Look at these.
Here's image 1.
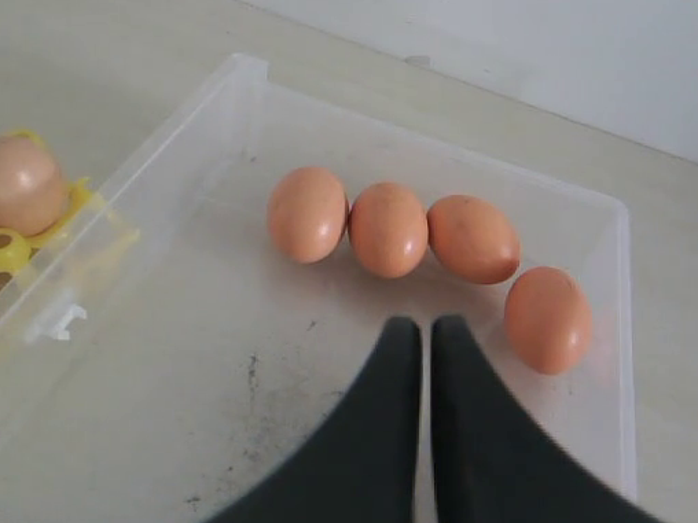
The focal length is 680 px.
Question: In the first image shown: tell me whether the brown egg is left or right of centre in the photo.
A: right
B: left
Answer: A

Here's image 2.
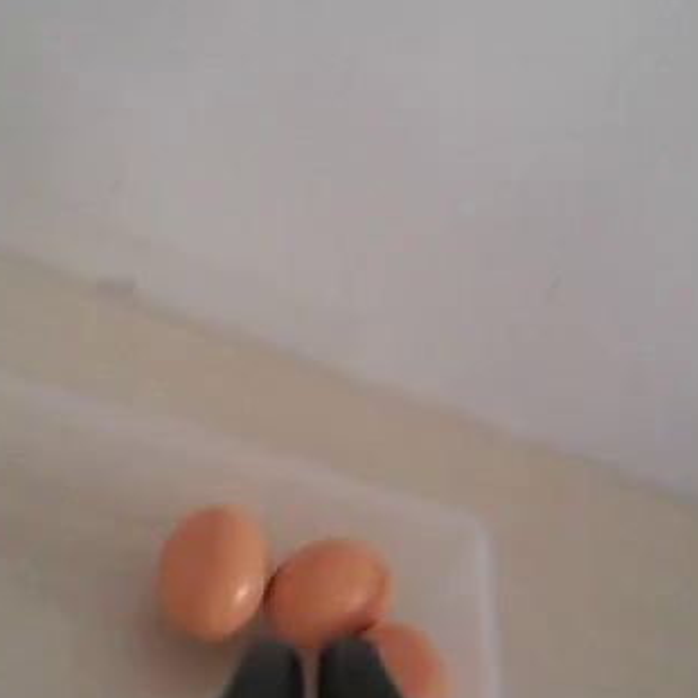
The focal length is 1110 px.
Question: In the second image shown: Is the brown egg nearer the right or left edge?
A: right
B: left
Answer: B

